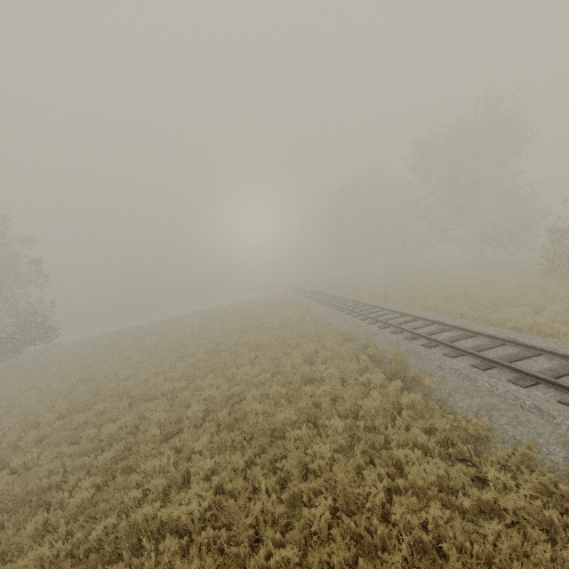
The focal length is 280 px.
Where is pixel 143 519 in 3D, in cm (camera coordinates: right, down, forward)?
(-282, 470, 568)

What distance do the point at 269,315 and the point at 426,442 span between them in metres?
22.1

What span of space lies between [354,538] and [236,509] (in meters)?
2.19

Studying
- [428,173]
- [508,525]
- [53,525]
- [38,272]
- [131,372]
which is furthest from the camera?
[428,173]

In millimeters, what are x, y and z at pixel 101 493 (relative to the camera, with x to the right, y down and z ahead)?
(-4525, 5186, 7047)

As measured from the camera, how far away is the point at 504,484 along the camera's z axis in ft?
17.3

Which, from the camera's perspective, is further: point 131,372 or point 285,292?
point 285,292

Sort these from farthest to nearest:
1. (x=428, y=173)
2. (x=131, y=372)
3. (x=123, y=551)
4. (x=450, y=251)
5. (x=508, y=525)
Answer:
(x=450, y=251) → (x=428, y=173) → (x=131, y=372) → (x=123, y=551) → (x=508, y=525)

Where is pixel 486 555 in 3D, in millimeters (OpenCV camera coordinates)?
(2849, 3814, 4008)

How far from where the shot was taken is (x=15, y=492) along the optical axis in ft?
23.1

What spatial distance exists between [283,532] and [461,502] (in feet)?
10.4

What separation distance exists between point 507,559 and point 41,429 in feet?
45.8

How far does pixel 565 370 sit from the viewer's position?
23.9 feet

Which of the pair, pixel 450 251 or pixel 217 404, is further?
pixel 450 251

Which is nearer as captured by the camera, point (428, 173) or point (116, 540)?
point (116, 540)

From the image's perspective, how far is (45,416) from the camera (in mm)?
11758

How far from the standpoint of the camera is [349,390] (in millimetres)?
8734

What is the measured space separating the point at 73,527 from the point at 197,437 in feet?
10.3

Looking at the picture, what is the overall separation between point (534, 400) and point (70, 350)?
113 feet

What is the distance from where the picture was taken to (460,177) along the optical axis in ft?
101

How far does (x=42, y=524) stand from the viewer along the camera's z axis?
6.14 m
